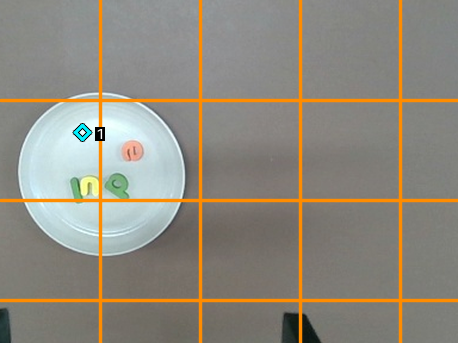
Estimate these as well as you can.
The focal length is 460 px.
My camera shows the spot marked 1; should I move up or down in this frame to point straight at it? up
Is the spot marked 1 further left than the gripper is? yes
